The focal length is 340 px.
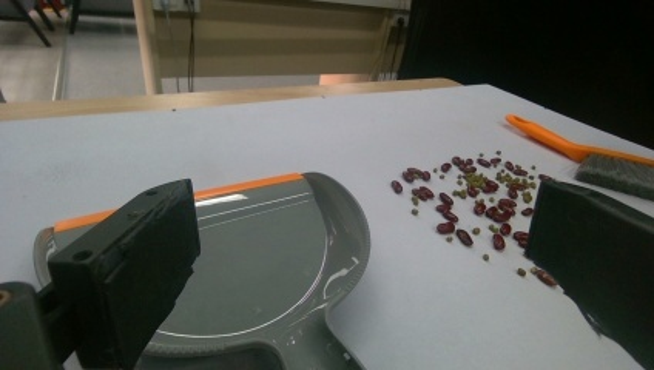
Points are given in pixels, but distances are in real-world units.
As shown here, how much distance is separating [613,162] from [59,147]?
565 millimetres

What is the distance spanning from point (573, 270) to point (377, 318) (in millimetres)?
128

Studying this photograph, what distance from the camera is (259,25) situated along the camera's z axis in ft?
4.79

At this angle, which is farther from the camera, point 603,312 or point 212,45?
point 212,45

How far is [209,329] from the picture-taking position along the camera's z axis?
6.41 inches

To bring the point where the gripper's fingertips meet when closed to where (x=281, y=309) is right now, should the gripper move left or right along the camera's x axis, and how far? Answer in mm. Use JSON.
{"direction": "left", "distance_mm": 35}

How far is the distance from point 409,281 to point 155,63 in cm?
148.3

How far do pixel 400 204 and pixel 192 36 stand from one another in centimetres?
138.6

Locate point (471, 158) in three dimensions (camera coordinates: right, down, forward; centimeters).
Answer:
(16.5, -3.1, 38.1)

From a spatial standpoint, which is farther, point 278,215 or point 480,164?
point 480,164

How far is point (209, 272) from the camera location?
19.3cm

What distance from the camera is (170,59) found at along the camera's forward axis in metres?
1.37

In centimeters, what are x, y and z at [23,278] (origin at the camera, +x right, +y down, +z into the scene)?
(-15.9, 4.9, 17.4)

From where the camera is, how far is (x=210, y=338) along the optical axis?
15.9cm

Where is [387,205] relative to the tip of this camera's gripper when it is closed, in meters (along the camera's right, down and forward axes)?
(0.041, 0.015, 0.169)

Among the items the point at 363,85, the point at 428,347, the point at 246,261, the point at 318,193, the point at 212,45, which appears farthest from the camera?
the point at 212,45

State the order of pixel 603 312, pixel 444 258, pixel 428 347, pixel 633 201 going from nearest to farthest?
pixel 603 312, pixel 428 347, pixel 444 258, pixel 633 201

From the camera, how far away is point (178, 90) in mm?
1450

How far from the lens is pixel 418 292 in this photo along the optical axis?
209 millimetres

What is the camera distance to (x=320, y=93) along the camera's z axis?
1.782 feet

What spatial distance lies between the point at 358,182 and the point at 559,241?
0.739 ft

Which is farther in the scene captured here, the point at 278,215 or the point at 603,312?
the point at 278,215

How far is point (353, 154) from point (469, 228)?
0.13 metres

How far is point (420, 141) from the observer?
40.0cm

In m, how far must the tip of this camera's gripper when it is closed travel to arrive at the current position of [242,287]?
0.11

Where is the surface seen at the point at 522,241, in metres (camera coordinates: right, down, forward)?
(0.152, 0.044, 0.259)

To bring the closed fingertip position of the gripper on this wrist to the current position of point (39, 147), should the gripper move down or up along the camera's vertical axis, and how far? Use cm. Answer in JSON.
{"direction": "up", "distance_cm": 3.4}
